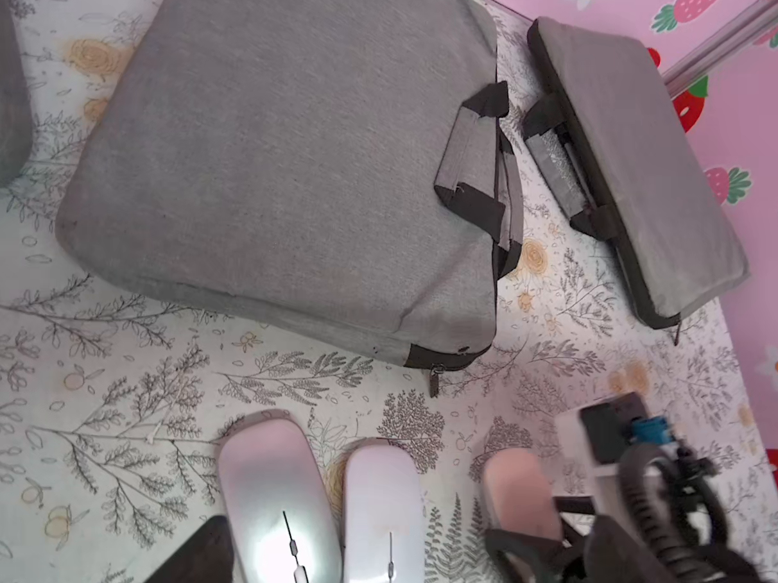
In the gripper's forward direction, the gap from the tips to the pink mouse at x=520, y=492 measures sixteen centimetres.
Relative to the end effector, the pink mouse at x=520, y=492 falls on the right.
